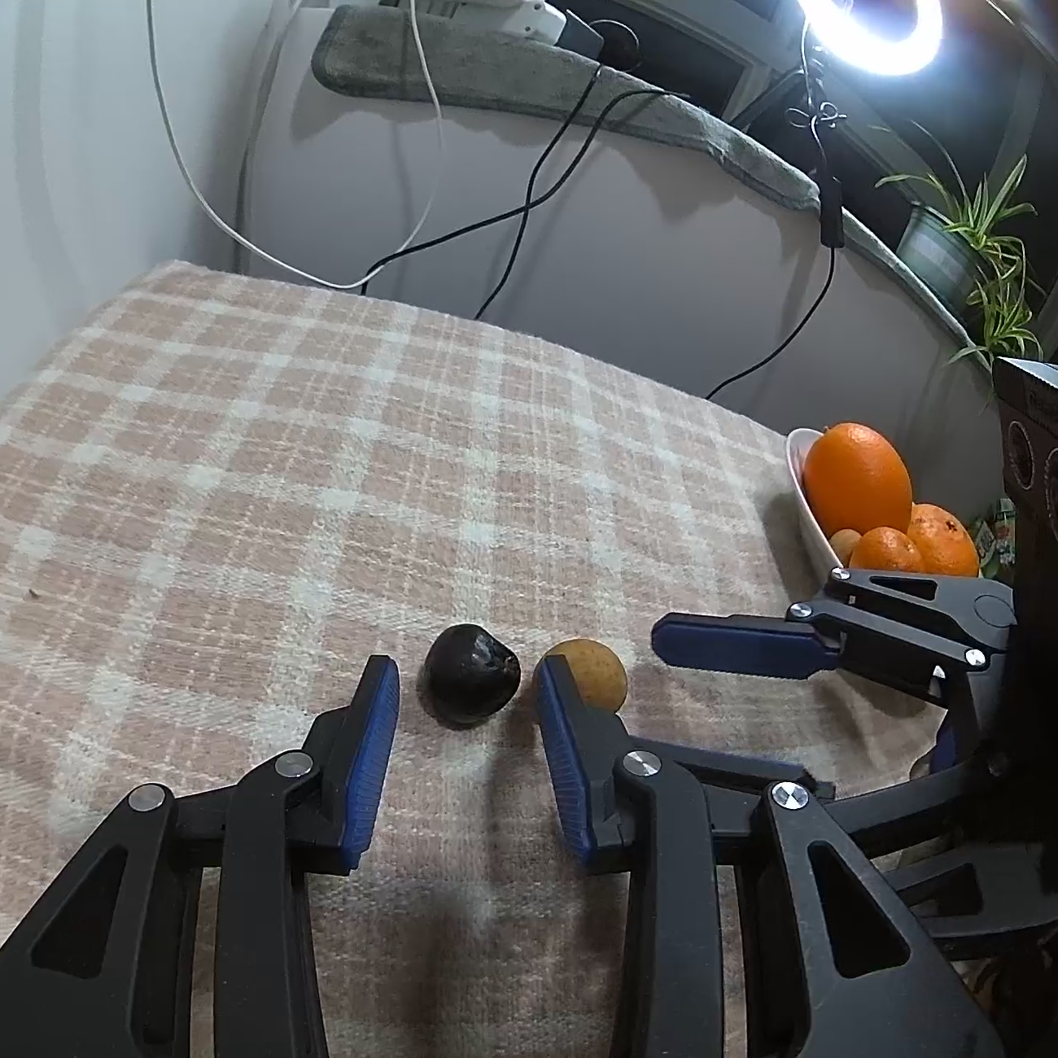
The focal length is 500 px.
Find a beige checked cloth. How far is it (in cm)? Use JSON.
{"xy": [240, 490], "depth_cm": 15.4}
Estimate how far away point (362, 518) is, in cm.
16.2
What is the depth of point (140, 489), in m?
0.14
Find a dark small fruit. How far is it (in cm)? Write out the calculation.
Position in the image: (470, 670)
Endpoints: (437, 713), (497, 639)
Apparent size = sqrt((497 - 437)^2 + (713 - 639)^2) = 95 px
Real size: about 2.5 cm
Distance from the camera = focal length * real size / apparent size = 500 * 2.5 / 95 = 13.2 cm
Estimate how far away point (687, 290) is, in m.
0.39
